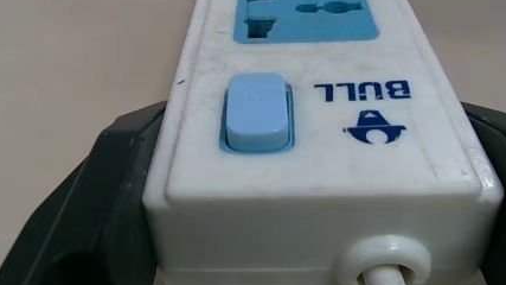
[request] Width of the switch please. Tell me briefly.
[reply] That'd be about 1.1 cm.
